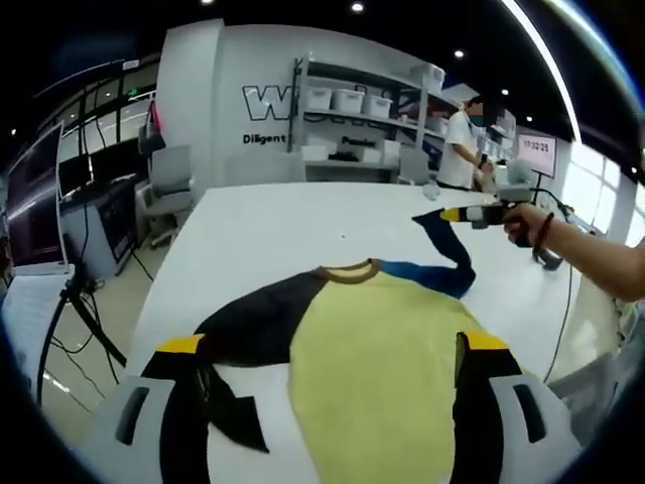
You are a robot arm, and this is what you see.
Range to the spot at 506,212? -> 0.251 m.
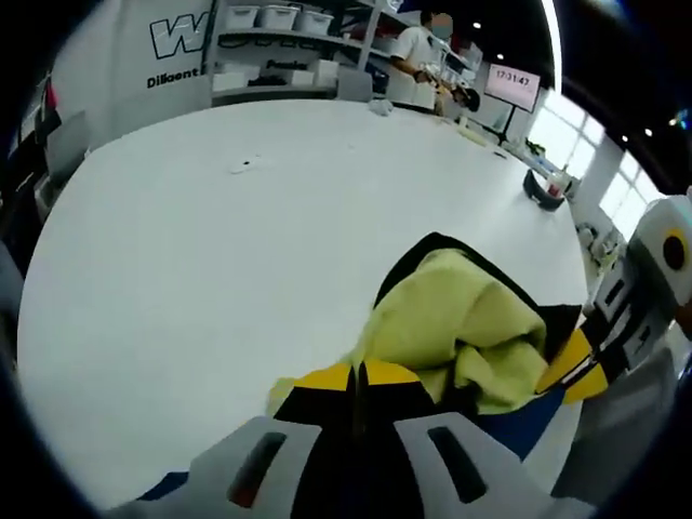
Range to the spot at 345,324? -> 0.169 m.
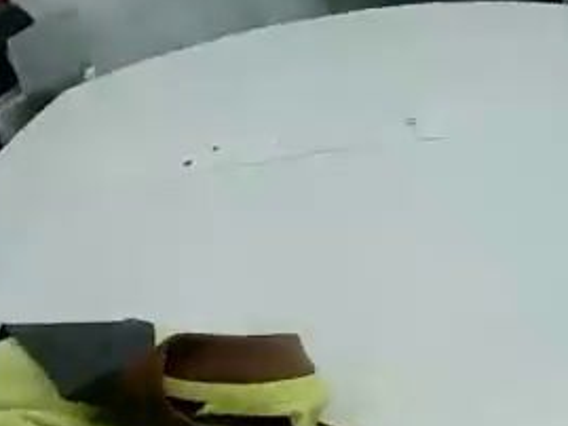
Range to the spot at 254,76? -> 0.650 m.
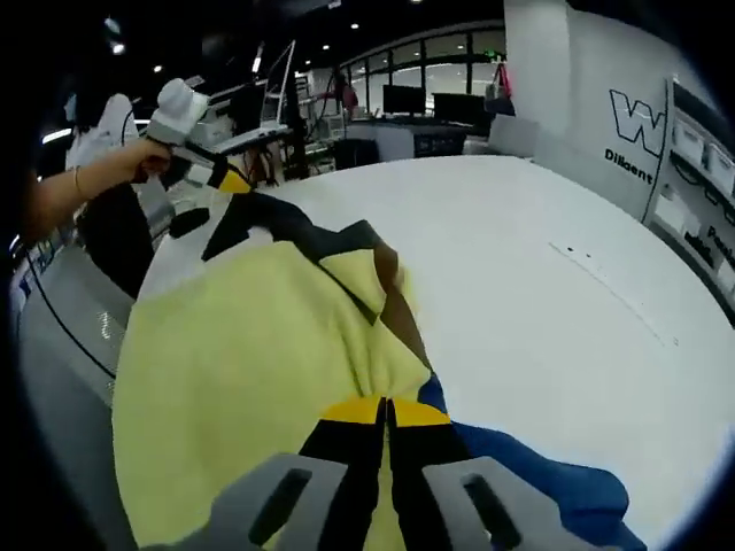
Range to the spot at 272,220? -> 0.308 m.
